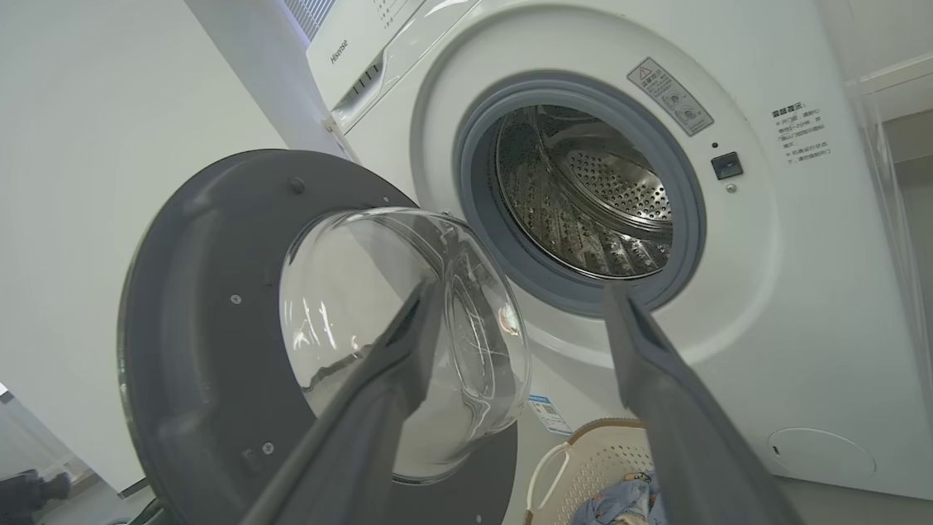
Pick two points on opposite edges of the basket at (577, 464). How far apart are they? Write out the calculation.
Physical size ~ 8.5 cm
Edge pixels: (563, 443), (596, 492)
Apparent size = sqrt((596 - 563)**2 + (492 - 443)**2) = 59 px
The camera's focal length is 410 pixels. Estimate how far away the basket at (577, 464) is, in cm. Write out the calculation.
Distance from the camera = focal length * physical size / apparent size = 410 * 8.5 / 59 = 59.1 cm
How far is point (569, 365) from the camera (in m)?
0.596
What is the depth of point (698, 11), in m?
0.277
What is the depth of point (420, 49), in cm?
43.7
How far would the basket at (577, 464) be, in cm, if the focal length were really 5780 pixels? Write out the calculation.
Distance from the camera = focal length * physical size / apparent size = 5780 * 8.5 / 59 = 832.7 cm
